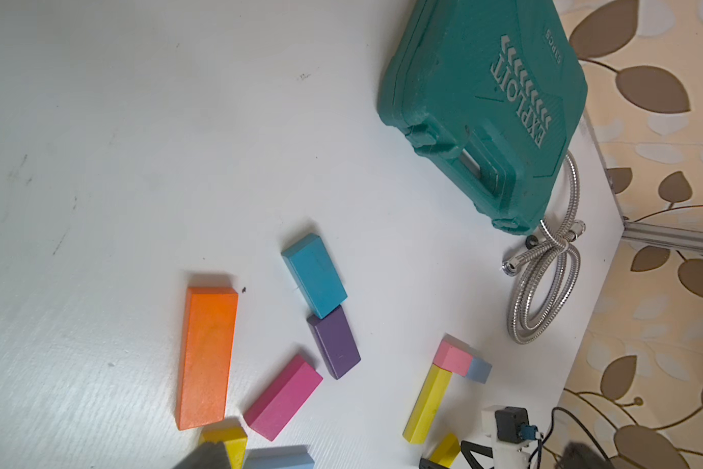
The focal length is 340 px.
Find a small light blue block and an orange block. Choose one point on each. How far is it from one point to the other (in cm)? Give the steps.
Small light blue block: pixel (305, 256), depth ≈ 25.9 cm
Orange block: pixel (210, 303), depth ≈ 22.0 cm
Difference in the image plane ≈ 5.9 cm
Depth difference = 25.9 − 22.0 = 3.9 cm
Distance = √(difference in the image plane² + depth difference²) = √(5.9² + 3.9²) = 7.1 cm
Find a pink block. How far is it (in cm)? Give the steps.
Pixel: (289, 392)
Edge pixels: (269, 386), (297, 410)
Apparent size = √((297 − 269)² + (410 − 386)²) = 37 px
True size ≈ 3.1 cm
Depth = focal length × true size / apparent size = 340 × 3.1 / 37 = 28.5 cm
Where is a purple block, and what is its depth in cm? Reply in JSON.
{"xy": [332, 333], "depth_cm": 29.5}
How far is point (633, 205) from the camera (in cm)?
75.3
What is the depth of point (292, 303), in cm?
27.5
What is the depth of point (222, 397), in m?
0.24
